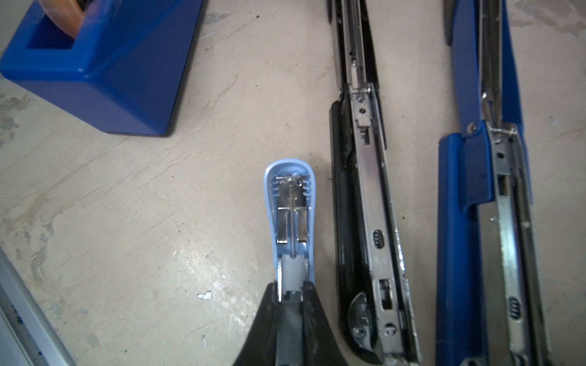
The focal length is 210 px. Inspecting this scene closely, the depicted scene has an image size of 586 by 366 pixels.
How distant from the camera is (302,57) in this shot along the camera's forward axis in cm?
17.3

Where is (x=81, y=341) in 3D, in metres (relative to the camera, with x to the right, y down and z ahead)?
(-0.137, 0.099, 0.135)

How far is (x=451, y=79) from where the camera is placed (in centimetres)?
15.5

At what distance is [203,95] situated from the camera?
17.3cm

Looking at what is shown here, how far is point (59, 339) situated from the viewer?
0.137m

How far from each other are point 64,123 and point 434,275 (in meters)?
0.308

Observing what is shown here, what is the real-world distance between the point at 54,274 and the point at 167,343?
3.91 inches

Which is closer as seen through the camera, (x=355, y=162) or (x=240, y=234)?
(x=355, y=162)

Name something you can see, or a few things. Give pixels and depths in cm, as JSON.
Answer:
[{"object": "black stapler", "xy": [365, 206], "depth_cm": 11.1}, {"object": "small light-blue stapler", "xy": [290, 215], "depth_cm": 11.3}, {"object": "dark blue stapler", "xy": [459, 190], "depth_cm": 12.5}, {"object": "blue tape dispenser", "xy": [104, 72], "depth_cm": 11.2}]

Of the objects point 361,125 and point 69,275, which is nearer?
point 361,125

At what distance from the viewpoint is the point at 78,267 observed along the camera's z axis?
148 millimetres

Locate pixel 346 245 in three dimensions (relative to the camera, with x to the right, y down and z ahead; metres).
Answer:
(0.034, 0.037, 0.126)

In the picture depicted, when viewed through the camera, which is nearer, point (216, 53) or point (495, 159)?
point (495, 159)

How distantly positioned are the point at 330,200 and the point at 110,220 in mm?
164

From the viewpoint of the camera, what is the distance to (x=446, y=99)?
151mm

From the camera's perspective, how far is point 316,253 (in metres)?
0.134

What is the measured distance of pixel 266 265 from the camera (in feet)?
0.443
